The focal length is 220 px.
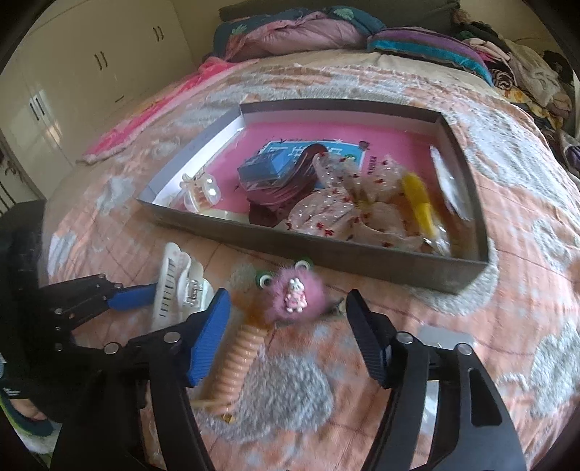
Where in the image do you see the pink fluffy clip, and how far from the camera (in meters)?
[290,294], 0.116 meters

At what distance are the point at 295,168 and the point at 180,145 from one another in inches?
10.26

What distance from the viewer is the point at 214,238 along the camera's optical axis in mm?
181

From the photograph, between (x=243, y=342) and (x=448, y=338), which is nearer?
(x=448, y=338)

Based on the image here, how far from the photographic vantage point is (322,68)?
0.470 m

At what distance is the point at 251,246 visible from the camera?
164 mm

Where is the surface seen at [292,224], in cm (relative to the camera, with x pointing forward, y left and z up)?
(13.5, -0.3, 0.8)

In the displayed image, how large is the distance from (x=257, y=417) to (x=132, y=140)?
711mm

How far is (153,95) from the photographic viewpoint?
1019mm

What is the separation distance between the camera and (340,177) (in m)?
0.164

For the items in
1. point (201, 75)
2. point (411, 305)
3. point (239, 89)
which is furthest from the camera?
point (201, 75)

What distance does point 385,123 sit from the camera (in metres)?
0.244

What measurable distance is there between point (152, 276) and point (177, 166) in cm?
13.6

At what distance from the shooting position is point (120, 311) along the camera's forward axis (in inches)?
6.40

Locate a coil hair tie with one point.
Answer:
[235, 365]

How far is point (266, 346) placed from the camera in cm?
13.2

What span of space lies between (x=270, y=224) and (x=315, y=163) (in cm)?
6.3

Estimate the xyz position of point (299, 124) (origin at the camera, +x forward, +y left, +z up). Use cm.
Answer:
(28.5, -1.6, 15.8)

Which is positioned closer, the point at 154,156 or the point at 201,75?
the point at 154,156
